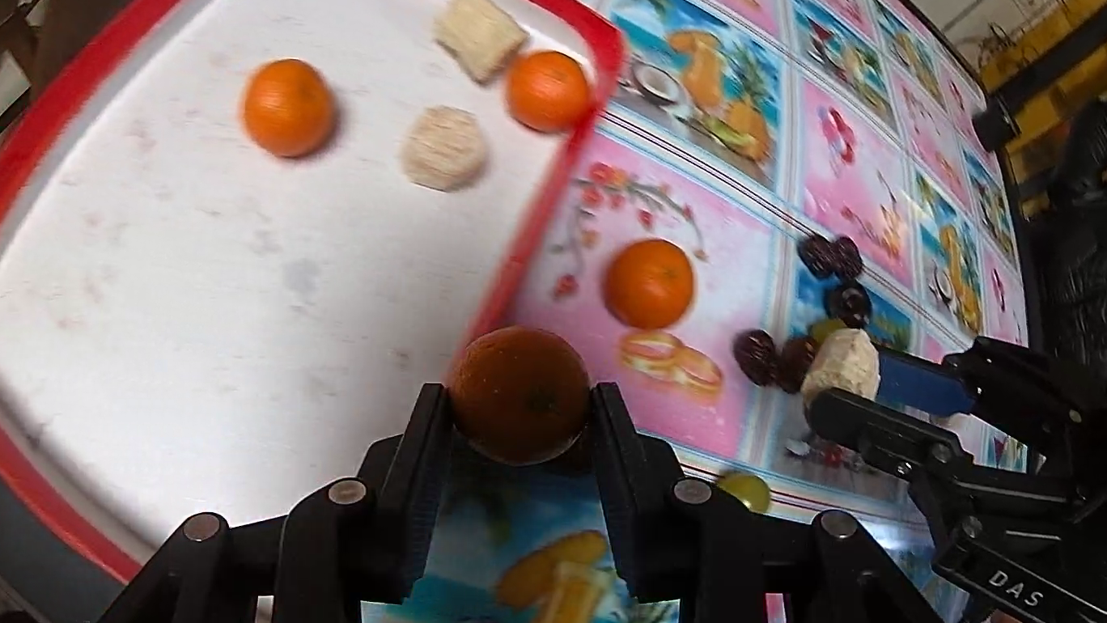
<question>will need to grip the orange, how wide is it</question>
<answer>33 mm</answer>
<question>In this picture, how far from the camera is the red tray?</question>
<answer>181 mm</answer>
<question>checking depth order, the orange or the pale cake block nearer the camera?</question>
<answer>The orange</answer>
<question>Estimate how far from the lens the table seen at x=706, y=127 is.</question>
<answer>258 mm</answer>
